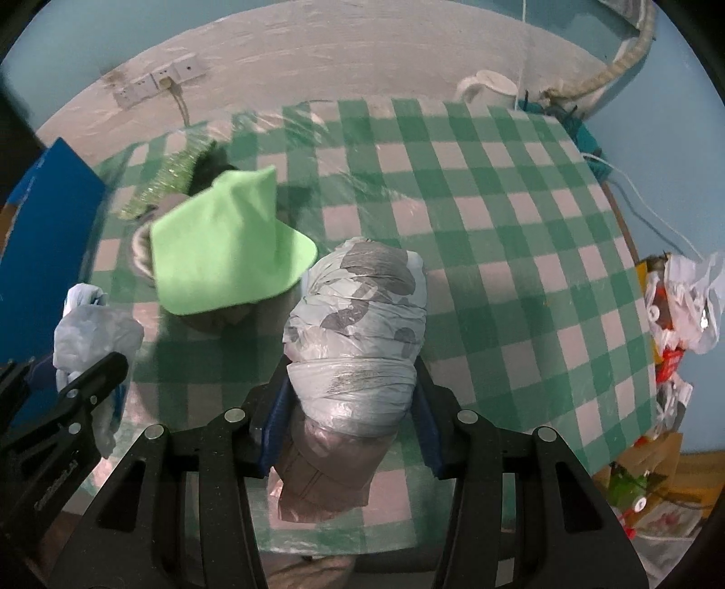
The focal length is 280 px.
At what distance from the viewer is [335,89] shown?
678mm

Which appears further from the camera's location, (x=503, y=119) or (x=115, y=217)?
(x=503, y=119)

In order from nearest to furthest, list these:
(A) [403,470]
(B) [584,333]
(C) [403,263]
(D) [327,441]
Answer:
1. (D) [327,441]
2. (C) [403,263]
3. (A) [403,470]
4. (B) [584,333]

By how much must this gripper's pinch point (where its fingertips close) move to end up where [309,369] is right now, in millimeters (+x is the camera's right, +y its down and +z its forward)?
(-15, -11, -37)

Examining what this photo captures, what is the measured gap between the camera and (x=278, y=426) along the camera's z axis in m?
0.081

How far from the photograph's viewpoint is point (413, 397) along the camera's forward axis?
0.315 feet

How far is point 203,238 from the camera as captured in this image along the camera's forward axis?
0.155 metres

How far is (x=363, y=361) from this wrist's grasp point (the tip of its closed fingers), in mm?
42

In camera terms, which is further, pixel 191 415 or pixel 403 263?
pixel 191 415

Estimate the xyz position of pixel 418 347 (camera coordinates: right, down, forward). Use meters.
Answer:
(0.026, 0.020, 0.102)

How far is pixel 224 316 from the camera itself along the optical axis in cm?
18.0

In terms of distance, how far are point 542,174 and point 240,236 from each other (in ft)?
1.009

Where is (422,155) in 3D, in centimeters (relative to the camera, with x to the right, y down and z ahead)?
(7.2, -13.8, 24.8)

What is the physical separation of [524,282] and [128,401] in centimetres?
35.3

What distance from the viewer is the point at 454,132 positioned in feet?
0.829

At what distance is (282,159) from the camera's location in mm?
246

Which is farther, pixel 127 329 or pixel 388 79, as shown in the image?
pixel 388 79

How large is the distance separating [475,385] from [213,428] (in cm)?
17.5

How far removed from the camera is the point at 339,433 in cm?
8.6

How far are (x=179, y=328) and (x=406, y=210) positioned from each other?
8.53 inches

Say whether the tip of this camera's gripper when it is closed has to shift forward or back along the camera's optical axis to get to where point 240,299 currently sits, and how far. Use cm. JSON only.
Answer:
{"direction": "forward", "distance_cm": 3.4}

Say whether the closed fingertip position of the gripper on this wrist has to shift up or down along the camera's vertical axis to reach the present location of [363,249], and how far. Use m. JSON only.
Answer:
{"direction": "up", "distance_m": 0.054}

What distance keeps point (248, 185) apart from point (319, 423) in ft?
0.530

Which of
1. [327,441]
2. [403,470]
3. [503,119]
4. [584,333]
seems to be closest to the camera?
[327,441]

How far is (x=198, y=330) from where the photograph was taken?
19.8 cm

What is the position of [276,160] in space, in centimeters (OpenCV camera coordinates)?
(-7.2, -13.0, 24.5)
